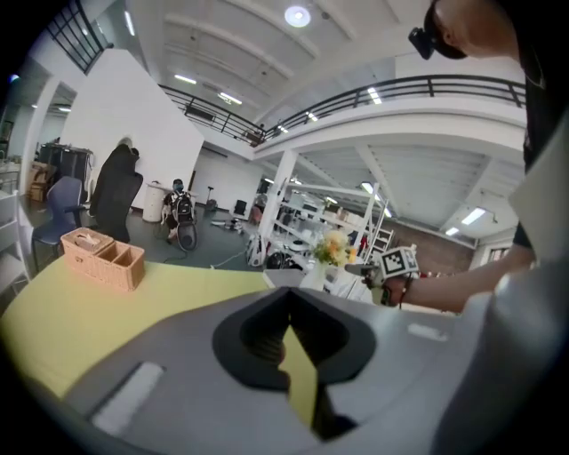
Input: Give me the range from the camera to the flowers at (333, 250).
(A) 3.4 ft (B) 1.6 ft
Output: (B)
Input: Depth to pixel (173, 170), please.
(A) 7.3 ft (B) 13.9 ft
Output: (A)
Input: What's the range from the camera to pixel (373, 155)?
(A) 3.6 ft (B) 7.3 ft (C) 1.7 ft
Output: (B)
Input: Estimate the camera's range to pixel (211, 205).
(A) 9.2 ft (B) 15.0 ft
Output: (B)
